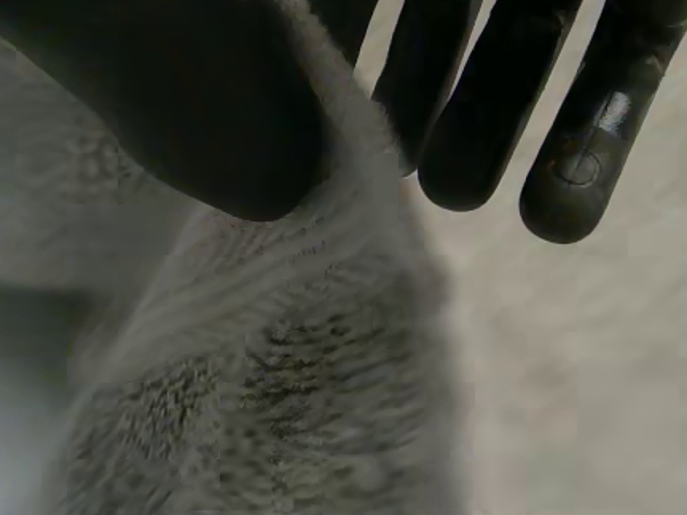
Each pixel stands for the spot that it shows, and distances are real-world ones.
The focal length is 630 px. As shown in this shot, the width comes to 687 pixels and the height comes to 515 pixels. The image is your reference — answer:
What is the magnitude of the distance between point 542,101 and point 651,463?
0.366m

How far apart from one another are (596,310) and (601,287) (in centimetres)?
2.3

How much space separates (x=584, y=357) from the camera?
615mm

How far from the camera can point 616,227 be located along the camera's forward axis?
590 millimetres

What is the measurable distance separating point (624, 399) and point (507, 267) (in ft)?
0.553

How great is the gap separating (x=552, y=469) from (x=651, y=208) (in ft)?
0.918

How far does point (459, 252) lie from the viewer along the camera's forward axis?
2.149 feet

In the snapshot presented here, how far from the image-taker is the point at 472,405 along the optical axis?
0.662 meters

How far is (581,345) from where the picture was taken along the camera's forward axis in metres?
0.615

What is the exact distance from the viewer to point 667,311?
1.903ft

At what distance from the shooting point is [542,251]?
0.621 metres

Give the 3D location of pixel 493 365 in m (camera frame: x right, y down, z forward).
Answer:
(0.156, 0.112, 0.653)

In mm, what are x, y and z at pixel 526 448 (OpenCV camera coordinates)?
(188, 196, 647)

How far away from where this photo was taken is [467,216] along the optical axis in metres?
0.650

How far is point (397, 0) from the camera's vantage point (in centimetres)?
65.4

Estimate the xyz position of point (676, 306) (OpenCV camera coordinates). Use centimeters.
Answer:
(31.2, 4.6, 57.6)
